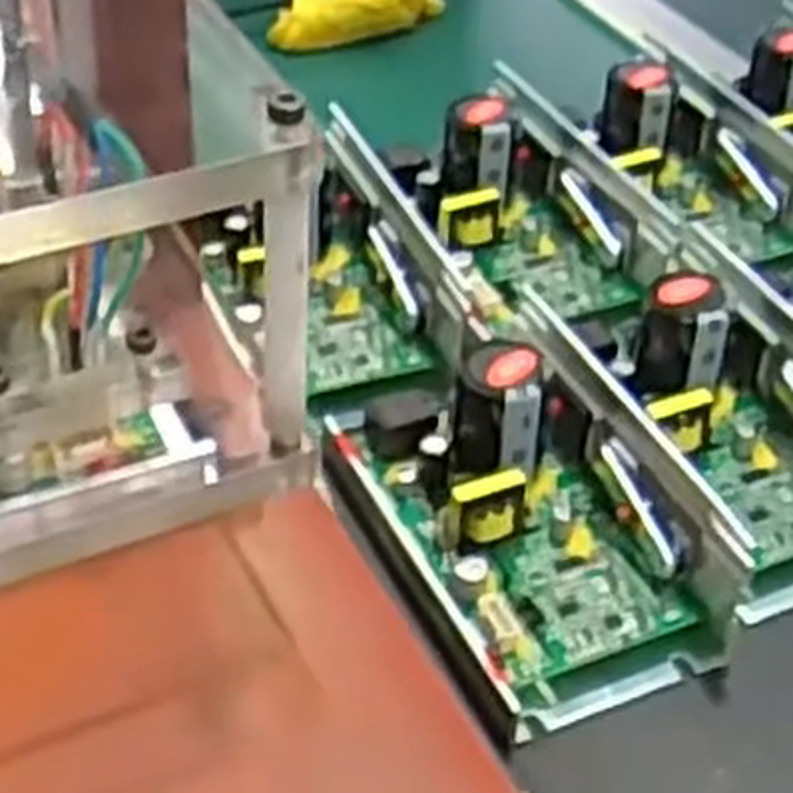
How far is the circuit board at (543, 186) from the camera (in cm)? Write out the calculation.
Opposite edges: (448, 109), (638, 306)
Actual span ~ 10.5 cm
Span in pixels = sqrt((638 - 448)**2 + (306 - 109)**2) = 274 px
Focal length ~ 1500 px
Distance = focal length * actual span / span in pixels = 1500 * 10.5 / 274 = 57.5 cm
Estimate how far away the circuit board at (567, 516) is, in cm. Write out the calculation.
Opposite edges: (469, 319), (692, 675)
Actual span ~ 12.8 cm
Span in pixels = sqrt((692 - 469)**2 + (675 - 319)**2) = 420 px
Distance = focal length * actual span / span in pixels = 1500 * 12.8 / 420 = 45.7 cm
